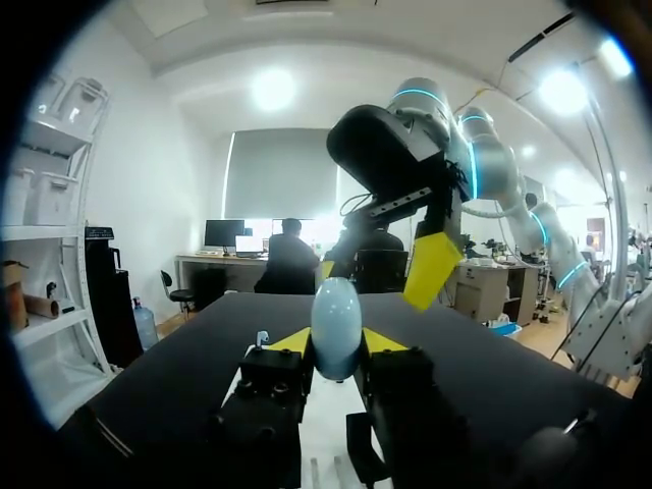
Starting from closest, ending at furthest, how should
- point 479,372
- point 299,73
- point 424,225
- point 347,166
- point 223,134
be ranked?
point 424,225 < point 347,166 < point 479,372 < point 299,73 < point 223,134

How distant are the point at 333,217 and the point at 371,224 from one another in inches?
100.82

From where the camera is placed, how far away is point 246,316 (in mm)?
466

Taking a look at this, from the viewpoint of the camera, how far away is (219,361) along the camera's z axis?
0.26 m

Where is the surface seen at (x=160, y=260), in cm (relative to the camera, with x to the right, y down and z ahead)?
(-179.4, 11.2, 165.2)

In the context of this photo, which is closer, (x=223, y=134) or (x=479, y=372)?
(x=479, y=372)

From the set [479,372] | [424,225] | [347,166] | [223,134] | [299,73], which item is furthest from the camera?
[223,134]

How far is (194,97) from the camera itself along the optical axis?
59.32 inches

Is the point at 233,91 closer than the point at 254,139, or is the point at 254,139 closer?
the point at 233,91

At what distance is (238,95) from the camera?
67.31 inches

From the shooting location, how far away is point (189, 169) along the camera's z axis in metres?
2.06

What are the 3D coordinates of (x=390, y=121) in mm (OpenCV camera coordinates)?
(45, -106, 151)

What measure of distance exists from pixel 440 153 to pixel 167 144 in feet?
8.36

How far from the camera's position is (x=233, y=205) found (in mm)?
2625

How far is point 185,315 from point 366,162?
2.19 metres

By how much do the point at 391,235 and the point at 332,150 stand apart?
1825 millimetres

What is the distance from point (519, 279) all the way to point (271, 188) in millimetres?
3092

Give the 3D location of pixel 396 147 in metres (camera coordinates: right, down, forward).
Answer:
(0.049, -0.082, 0.153)

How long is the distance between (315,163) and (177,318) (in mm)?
2581

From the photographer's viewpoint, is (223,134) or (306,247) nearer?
(306,247)

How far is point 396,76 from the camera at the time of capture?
4.944ft

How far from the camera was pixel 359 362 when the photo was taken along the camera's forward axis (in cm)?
10.7

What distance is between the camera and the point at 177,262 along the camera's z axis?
193.0 centimetres
